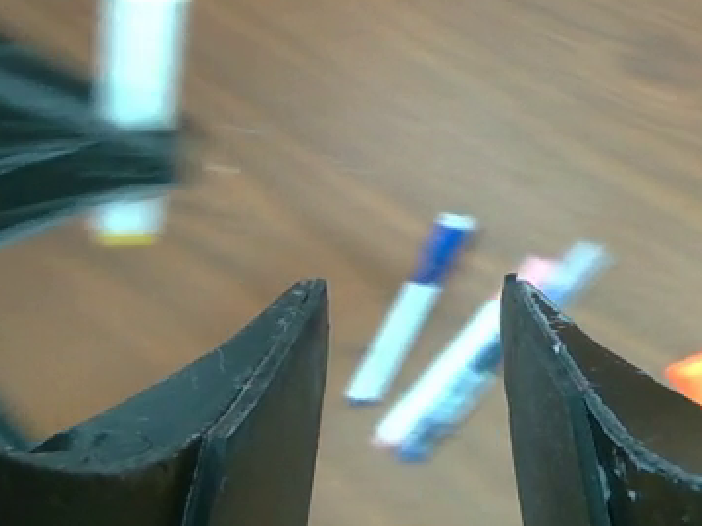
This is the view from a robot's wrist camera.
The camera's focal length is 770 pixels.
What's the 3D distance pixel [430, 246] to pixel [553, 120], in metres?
0.091 meters.
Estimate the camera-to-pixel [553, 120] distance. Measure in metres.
0.388 meters.
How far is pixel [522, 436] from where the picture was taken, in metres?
0.113 meters.
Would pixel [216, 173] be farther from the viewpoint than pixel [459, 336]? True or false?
True.
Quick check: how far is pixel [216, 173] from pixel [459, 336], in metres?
0.176 meters.
